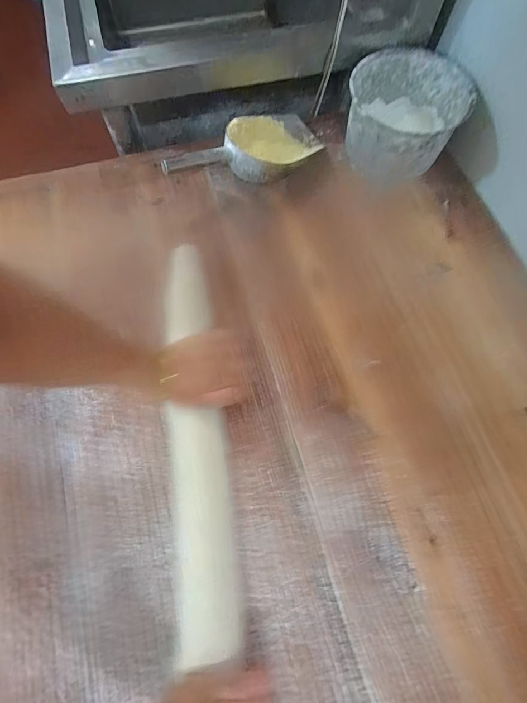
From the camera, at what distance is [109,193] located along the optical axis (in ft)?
2.009

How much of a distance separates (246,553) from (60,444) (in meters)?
0.273

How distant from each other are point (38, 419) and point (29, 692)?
0.289m

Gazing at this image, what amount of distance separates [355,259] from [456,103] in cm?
31.4

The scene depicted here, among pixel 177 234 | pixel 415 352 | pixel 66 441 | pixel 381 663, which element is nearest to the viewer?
pixel 381 663

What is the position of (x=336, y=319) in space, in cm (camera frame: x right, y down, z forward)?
(10.7, -4.6, 52.7)

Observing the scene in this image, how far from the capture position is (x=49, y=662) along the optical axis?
1.264 ft

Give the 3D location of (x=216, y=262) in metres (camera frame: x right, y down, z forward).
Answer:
(-0.071, -0.136, 0.552)

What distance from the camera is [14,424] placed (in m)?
0.473

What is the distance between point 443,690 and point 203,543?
0.298 meters

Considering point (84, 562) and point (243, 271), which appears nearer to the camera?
point (84, 562)

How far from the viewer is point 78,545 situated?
42.6 centimetres

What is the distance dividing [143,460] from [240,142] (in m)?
0.525

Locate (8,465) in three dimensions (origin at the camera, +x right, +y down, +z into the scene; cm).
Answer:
(-32.2, 14.4, 45.5)

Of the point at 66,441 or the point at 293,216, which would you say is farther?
the point at 293,216

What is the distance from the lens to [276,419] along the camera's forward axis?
481mm

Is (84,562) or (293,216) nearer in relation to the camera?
(84,562)

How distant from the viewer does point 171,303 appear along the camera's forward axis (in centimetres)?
52.0

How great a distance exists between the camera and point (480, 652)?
0.395 meters

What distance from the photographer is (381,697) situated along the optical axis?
0.380 metres

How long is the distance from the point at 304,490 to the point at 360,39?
68.8cm

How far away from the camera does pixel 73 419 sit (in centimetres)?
47.6

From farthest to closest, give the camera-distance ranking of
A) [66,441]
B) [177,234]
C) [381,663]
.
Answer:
[177,234], [66,441], [381,663]
